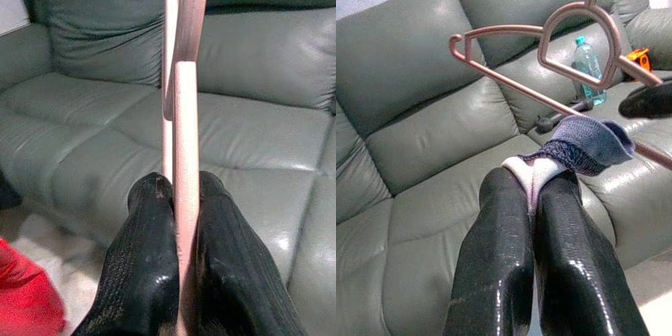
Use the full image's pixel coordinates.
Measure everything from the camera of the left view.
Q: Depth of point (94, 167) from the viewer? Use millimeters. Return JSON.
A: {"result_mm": 638}
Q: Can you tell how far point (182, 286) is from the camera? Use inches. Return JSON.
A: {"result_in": 2.7}
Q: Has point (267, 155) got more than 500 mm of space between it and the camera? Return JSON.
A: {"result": true}
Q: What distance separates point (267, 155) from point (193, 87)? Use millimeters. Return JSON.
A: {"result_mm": 584}
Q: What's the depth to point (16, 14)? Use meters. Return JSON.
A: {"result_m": 1.080}
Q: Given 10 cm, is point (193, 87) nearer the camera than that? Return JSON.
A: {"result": true}
